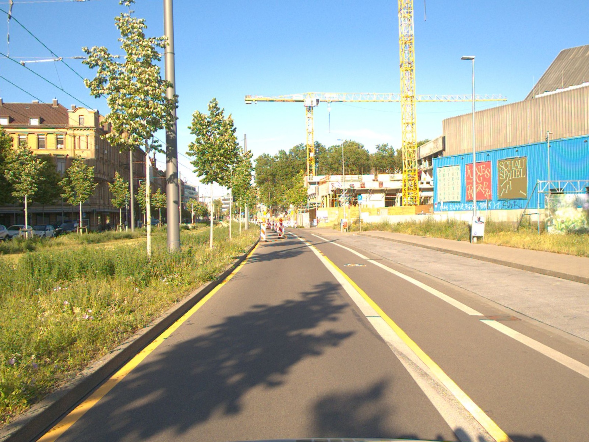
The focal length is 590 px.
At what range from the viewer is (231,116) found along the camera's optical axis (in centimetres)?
2540

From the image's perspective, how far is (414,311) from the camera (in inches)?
399

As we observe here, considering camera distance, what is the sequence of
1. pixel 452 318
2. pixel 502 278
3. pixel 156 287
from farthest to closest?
pixel 502 278 → pixel 156 287 → pixel 452 318

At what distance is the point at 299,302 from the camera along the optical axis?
11.1 m

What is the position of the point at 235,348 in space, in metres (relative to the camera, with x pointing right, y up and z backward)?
(-0.71, -1.45, -7.13)

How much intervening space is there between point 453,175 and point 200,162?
54748mm

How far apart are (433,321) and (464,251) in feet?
48.3

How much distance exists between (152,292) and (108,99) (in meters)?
4.49

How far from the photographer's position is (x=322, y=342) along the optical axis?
24.4ft

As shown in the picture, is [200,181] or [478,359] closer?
[478,359]

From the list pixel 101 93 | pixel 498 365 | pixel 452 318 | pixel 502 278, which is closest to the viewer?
pixel 498 365

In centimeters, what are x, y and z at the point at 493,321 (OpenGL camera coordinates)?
(307, -148, -911)

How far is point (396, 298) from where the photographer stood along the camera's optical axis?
38.6 feet

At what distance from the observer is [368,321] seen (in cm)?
897

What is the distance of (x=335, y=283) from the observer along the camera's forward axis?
14.3 m

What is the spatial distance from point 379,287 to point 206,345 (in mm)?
6776

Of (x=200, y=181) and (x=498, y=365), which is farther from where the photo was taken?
(x=200, y=181)

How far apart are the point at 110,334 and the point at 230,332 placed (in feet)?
5.20

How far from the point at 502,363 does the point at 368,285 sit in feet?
24.3

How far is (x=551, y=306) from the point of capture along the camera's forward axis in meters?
10.4

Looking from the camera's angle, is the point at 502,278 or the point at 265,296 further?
the point at 502,278

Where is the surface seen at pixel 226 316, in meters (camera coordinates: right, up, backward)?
(-1.07, -1.44, -9.43)

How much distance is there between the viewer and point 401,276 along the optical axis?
635 inches
